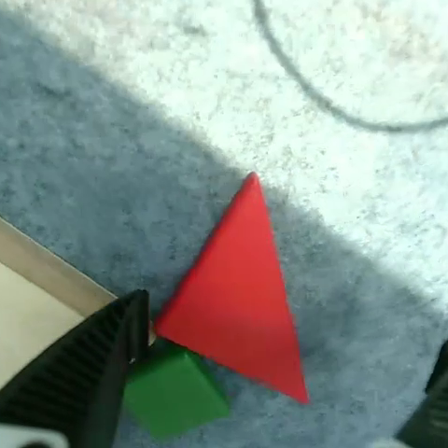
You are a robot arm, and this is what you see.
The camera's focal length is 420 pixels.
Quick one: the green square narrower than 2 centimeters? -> no
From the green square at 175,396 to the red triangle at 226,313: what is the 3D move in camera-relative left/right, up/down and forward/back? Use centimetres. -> 1.8 to the right, 3.4 up, 1.3 back
